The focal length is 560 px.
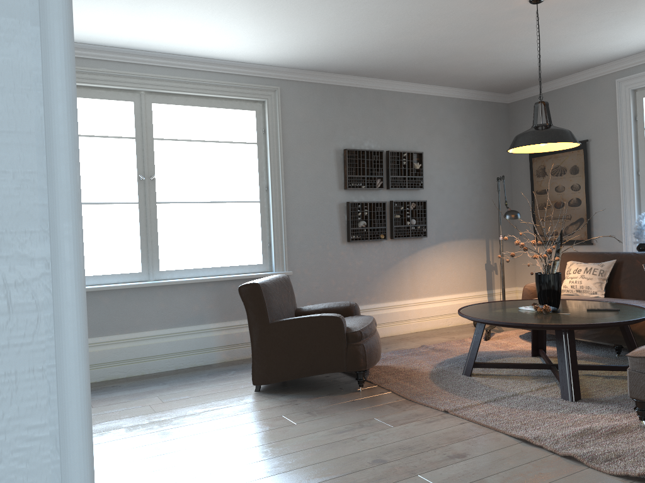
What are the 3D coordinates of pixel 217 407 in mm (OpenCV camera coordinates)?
(-690, 1121, 3678)

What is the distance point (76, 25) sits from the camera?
412 centimetres

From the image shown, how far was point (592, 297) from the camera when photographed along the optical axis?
5084mm

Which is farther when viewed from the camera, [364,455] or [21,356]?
[364,455]

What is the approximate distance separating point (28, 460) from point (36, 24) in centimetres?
16

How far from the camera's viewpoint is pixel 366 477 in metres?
2.52

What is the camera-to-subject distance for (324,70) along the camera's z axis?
5.51 m

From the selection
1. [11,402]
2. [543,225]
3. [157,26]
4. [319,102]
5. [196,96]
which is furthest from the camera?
[543,225]

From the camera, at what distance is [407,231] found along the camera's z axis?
240 inches

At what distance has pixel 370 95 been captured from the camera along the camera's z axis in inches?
234

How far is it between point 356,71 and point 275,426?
12.1 ft

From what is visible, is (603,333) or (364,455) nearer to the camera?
(364,455)

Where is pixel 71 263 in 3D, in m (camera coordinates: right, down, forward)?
(-0.09, 0.01, 0.21)

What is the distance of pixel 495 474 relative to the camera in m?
2.49

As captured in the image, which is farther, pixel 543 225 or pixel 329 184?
pixel 543 225

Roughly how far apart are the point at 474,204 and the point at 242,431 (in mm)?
4394

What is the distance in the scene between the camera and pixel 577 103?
6.13 metres

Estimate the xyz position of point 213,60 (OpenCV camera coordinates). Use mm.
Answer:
(-980, -1600, 5037)

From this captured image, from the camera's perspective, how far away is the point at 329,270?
18.6ft

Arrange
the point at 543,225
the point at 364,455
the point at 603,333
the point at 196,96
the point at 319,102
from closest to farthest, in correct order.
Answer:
the point at 364,455 → the point at 603,333 → the point at 196,96 → the point at 319,102 → the point at 543,225

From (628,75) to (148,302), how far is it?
16.8ft

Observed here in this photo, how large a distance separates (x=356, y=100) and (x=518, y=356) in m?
3.00

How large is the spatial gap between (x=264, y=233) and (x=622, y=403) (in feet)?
10.7
